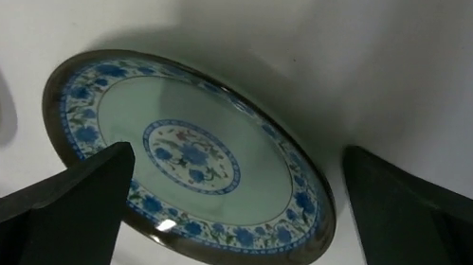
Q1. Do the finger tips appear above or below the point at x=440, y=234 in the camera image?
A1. above

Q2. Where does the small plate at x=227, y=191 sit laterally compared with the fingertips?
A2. 0.005 metres to the left

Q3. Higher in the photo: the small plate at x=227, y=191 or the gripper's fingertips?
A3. the gripper's fingertips

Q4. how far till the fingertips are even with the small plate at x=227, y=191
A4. 0.006 metres

